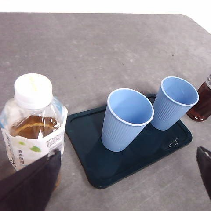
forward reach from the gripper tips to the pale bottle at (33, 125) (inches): 2.5
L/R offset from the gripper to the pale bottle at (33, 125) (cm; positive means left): 9.1
